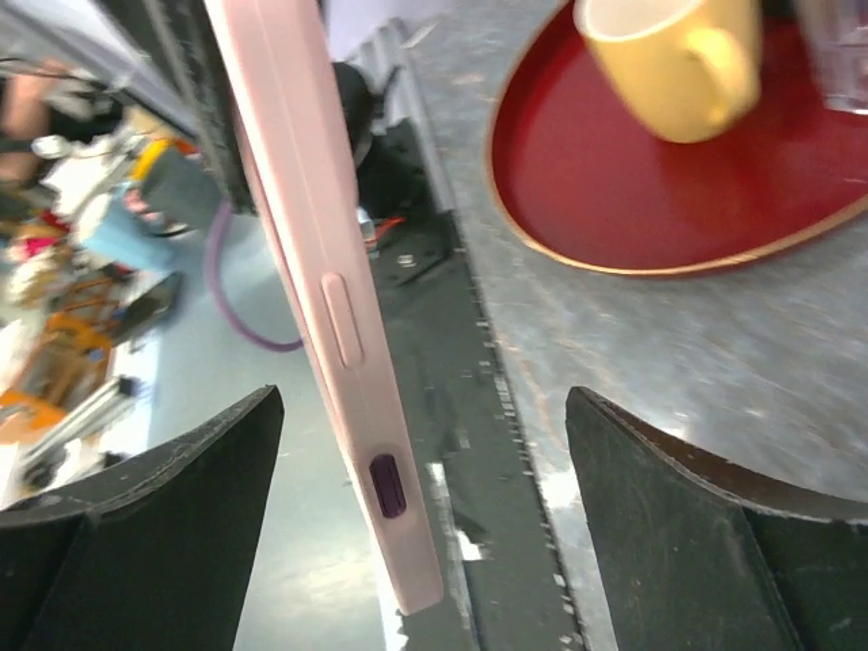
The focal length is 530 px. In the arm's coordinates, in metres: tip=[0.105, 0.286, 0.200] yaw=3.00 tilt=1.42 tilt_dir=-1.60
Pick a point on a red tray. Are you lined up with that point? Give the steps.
Red tray: pixel (601, 195)
Going straight down, the gripper lands at: (631, 506)
Gap right in the picture ≈ 0.020 m, ignoring height (the point only appears left of the landing spot because of the viewpoint)
Gap up in the picture ≈ 0.206 m
Picture right, in the arm's axes = (cos(yaw), sin(yaw)) = (cos(3.00), sin(3.00)) = (-0.990, 0.141)
Picture up, in the arm's axes = (-sin(yaw), cos(yaw)) = (-0.141, -0.990)
Move = gap right · picture right + gap up · picture up = 0.020 · (-0.990, 0.141) + 0.206 · (-0.141, -0.990) = (-0.049, -0.201) m
New position = tip + move = (0.105, 0.286) + (-0.049, -0.201) = (0.056, 0.085) m
Distance to move = √((-0.049)² + (-0.201)²) = 0.207 m
Lined up (within 0.02 m)? 0.207 ≥ 0.02, so no
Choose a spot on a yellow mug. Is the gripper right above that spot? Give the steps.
Yellow mug: pixel (680, 60)
Going straight down, the gripper lands at: (631, 506)
Gap right in the picture ≈ 0.090 m
Gap up in the picture ≈ 0.195 m
Picture right, in the arm's axes = (cos(yaw), sin(yaw)) = (cos(3.00), sin(3.00)) = (-0.990, 0.141)
Picture up, in the arm's axes = (-sin(yaw), cos(yaw)) = (-0.141, -0.990)
Move = gap right · picture right + gap up · picture up = 0.090 · (-0.990, 0.141) + 0.195 · (-0.141, -0.990) = (-0.117, -0.180) m
New position = tip + move = (0.105, 0.286) + (-0.117, -0.180) = (-0.012, 0.106) m
Distance to move = √((-0.117)² + (-0.180)²) = 0.215 m
Lined up (within 0.02 m)? 0.215 ≥ 0.02, so no
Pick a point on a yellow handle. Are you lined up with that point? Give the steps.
Yellow handle: pixel (734, 73)
Going straight down, the gripper lands at: (631, 506)
Gap right in the picture ≈ 0.108 m
Gap up in the picture ≈ 0.165 m
Picture right, in the arm's axes = (cos(yaw), sin(yaw)) = (cos(3.00), sin(3.00)) = (-0.990, 0.141)
Picture up, in the arm's axes = (-sin(yaw), cos(yaw)) = (-0.141, -0.990)
Move = gap right · picture right + gap up · picture up = 0.108 · (-0.990, 0.141) + 0.165 · (-0.141, -0.990) = (-0.130, -0.148) m
New position = tip + move = (0.105, 0.286) + (-0.130, -0.148) = (-0.025, 0.138) m
Distance to move = √((-0.130)² + (-0.148)²) = 0.197 m
Lined up (within 0.02 m)? 0.197 ≥ 0.02, so no
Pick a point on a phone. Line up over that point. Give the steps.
Phone: pixel (290, 128)
Going straight down, the gripper lands at: (631, 506)
Gap right in the picture ≈ 0.039 m, ignoring height (the point only appears left of the landing spot because of the viewpoint)
Gap up in the picture ≈ 0.003 m
Picture right, in the arm's axes = (cos(yaw), sin(yaw)) = (cos(3.00), sin(3.00)) = (-0.990, 0.141)
Picture up, in the arm's axes = (-sin(yaw), cos(yaw)) = (-0.141, -0.990)
Move = gap right · picture right + gap up · picture up = 0.039 · (-0.990, 0.141) + 0.003 · (-0.141, -0.990) = (-0.039, 0.003) m
New position = tip + move = (0.105, 0.286) + (-0.039, 0.003) = (0.066, 0.289) m
Distance to move = √((-0.039)² + 0.003²) = 0.039 m
Lined up before moving (within 0.02 m)? 0.039 ≥ 0.02, so no
